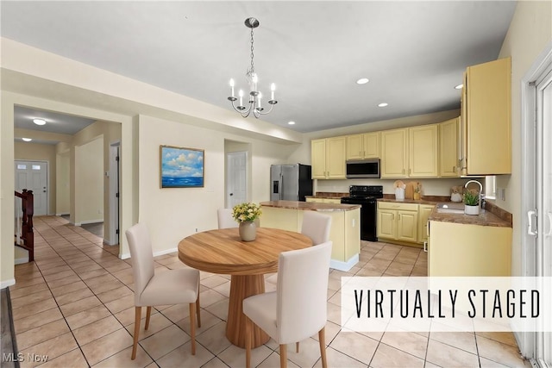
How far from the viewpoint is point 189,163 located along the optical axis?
420 cm

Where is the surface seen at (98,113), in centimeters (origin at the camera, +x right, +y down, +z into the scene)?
(-259, -103, 339)

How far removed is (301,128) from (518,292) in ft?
15.7

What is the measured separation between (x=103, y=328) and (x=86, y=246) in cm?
328

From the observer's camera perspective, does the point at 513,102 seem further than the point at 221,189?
No

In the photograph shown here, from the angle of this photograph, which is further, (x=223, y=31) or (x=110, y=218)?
(x=110, y=218)

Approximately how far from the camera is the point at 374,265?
11.1 feet

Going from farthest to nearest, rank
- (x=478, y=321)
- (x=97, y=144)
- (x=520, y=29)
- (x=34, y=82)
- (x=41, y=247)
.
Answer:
(x=97, y=144) > (x=41, y=247) > (x=34, y=82) > (x=478, y=321) > (x=520, y=29)

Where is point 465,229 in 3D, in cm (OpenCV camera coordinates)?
(177, 43, 217)

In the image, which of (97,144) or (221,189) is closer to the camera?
(221,189)

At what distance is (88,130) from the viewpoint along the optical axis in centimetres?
549

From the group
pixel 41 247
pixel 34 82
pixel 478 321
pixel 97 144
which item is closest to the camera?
pixel 478 321

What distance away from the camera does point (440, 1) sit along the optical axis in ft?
5.61

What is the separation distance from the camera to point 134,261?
5.42 ft

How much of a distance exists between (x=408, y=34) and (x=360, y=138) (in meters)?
3.13

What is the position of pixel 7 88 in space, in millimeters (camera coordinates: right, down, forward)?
(-3002, -1070, 2592)

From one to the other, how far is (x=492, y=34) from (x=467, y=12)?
53cm

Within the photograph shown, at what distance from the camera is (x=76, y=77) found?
2543 mm

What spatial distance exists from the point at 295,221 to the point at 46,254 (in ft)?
13.8

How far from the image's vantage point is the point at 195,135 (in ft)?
14.1

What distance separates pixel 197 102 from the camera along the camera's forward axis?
3744 millimetres

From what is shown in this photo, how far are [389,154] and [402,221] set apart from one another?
1.37 meters

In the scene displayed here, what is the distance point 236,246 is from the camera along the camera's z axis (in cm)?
180
